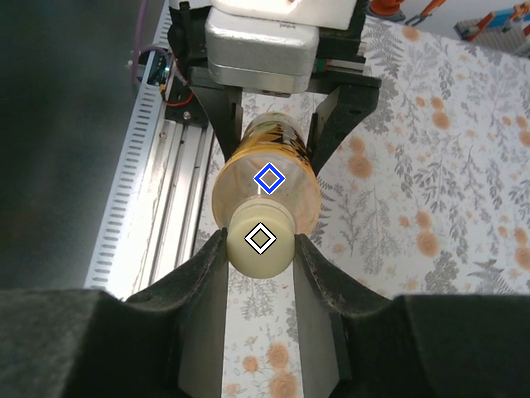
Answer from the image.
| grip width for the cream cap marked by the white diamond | 0.03 m |
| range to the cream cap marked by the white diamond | 0.14 m |
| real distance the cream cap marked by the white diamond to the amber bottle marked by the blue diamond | 0.04 m |
